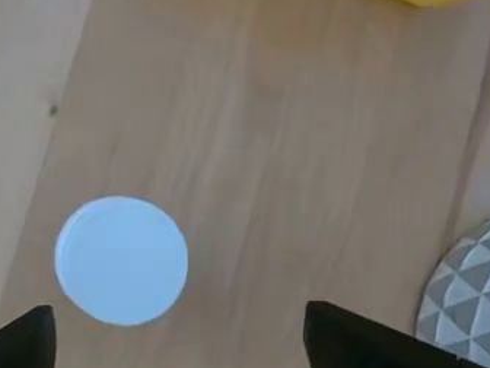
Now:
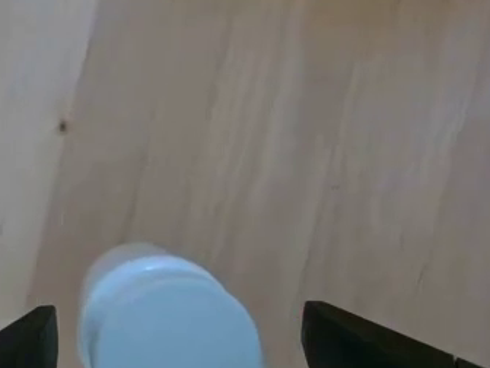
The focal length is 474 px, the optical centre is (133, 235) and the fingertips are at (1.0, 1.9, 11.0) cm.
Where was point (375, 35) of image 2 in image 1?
[305, 56]
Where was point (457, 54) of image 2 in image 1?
[370, 76]
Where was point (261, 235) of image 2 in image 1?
[210, 209]
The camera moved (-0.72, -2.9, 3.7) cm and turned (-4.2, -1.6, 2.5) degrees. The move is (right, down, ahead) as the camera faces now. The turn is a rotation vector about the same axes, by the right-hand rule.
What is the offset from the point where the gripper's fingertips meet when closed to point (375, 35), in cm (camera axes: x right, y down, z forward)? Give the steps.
Same point in image 1: (305, 56)
Lens distortion: small
With the camera's turn undone = (305, 56) rotated by (4.2, 1.6, -2.5) degrees = (317, 5)
Parallax in x = 317 - 375 = -58 px
Pixels from centre = 317 - 133 = 184 px
Depth = (focal length · move right - pixels from centre · move ahead) / parallax = (474 · (-0.72) - 184 · 3.7) / (-58) = (-341.28 - 680.8) / (-58) = -1022.08 / (-58) = 17.6 cm
Right of the camera = (x - centre x) · depth / focal length = (375 - 133) · 17.6 / 474 = 9.0 cm
Down from the camera = (y - centre y) · depth / focal length = (35 - 235) · 17.6 / 474 = -7.4 cm
Offset = (right, down, depth) - fingertips = (9.0, -7.4, 17.6) - (1.0, 1.9, 11.0) = (8.0, -9.3, 6.6) cm
Between the fingers? no
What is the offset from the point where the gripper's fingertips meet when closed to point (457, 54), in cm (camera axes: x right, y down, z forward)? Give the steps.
Same point in image 1: (370, 76)
Lens distortion: small
With the camera's turn undone = (370, 76) rotated by (4.2, 1.6, -2.5) degrees = (386, 23)
Parallax in x = 386 - 457 = -71 px
Pixels from centre = 386 - 133 = 253 px
Depth = (focal length · move right - pixels from centre · move ahead) / parallax = (474 · (-0.72) - 253 · 3.7) / (-71) = (-341.28 - 936.1) / (-71) = -1277.38 / (-71) = 18.0 cm
Right of the camera ≈ 12.5 cm
Down from the camera ≈ -7.0 cm
Offset = (right, down, depth) - fingertips = (12.5, -7.0, 18.0) - (1.0, 1.9, 11.0) = (11.5, -8.9, 7.0) cm
Between the fingers? no
